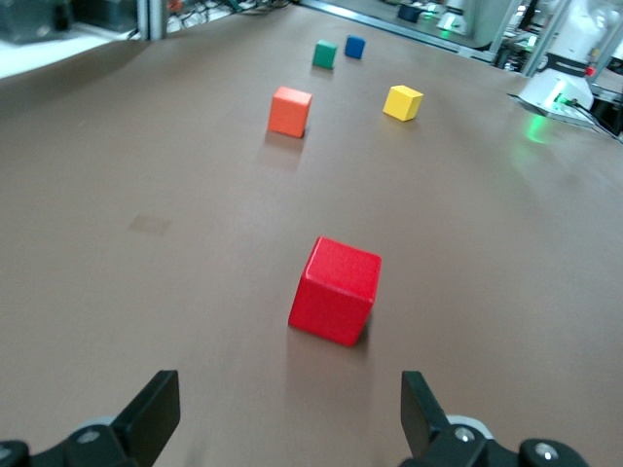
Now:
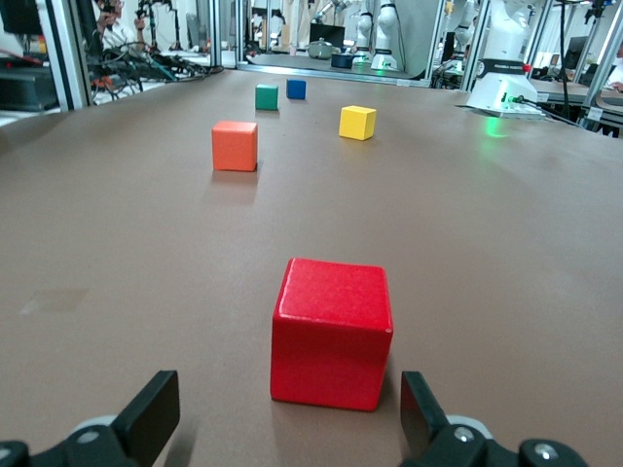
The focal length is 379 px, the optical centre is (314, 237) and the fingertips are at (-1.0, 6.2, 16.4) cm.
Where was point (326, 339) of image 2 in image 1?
[331, 296]
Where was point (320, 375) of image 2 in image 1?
[322, 317]
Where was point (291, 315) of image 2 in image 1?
[312, 278]
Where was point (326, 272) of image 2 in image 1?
[341, 252]
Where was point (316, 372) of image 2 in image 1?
[320, 314]
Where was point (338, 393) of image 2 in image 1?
[331, 330]
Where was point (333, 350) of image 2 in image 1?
[333, 304]
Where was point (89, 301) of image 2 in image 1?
[172, 232]
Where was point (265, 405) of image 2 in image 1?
[283, 327]
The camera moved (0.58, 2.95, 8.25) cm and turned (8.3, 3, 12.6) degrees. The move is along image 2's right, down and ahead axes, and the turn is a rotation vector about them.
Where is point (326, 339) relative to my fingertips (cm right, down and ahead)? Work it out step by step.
Match in image 1: (331, 296)
Lens distortion: small, but there's too little parallax to triangulate reliably
Depth by eye ≈ 15.5 cm
Right of the camera = (x - centre x) × depth / focal length = (326 - 314) × 15.5 / 379 = 0.5 cm
Down from the camera = (y - centre y) × depth / focal length = (339 - 237) × 15.5 / 379 = 4.2 cm
From the fingertips = (right, down, depth) - fingertips = (0.5, 4.2, 15.5) - (-1.0, 6.2, 16.4) = (1.5, -2.0, -0.9) cm
Would closing now pinch that exact spot? no
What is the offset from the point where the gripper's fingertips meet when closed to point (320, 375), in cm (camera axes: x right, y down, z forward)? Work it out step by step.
Match in image 1: (322, 317)
Lens distortion: small
Corrected for the turn = (322, 317) rotated by (-8.3, -3, -12.6) degrees = (326, 374)
Shift in x = 326 - 320 = 6 px, too small to triangulate
Depth by eye ≈ 16.4 cm
Right of the camera = (x - centre x) × depth / focal length = (320 - 314) × 16.4 / 379 = 0.3 cm
Down from the camera = (y - centre y) × depth / focal length = (375 - 237) × 16.4 / 379 = 6.0 cm
From the fingertips = (right, down, depth) - fingertips = (0.3, 6.0, 16.4) - (-1.0, 6.2, 16.4) = (1.3, -0.2, 0.0) cm
Would closing now pinch that exact spot? yes
